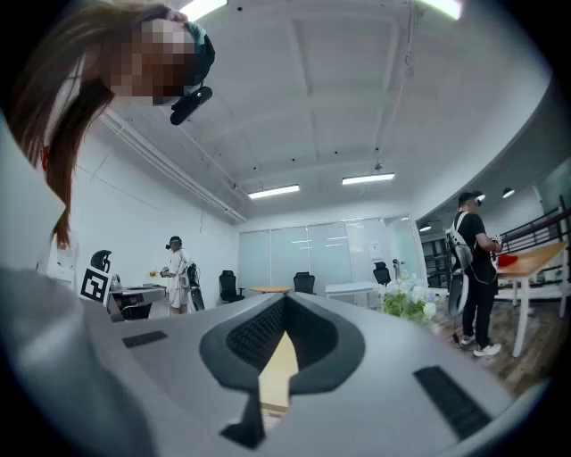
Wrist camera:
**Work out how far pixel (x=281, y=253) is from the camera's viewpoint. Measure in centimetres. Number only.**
361

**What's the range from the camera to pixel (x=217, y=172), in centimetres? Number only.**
290

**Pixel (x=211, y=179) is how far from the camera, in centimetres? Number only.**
323

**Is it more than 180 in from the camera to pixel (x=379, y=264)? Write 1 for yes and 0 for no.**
0

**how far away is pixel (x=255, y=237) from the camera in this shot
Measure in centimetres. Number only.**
396

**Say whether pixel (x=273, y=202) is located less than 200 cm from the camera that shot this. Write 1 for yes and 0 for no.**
0

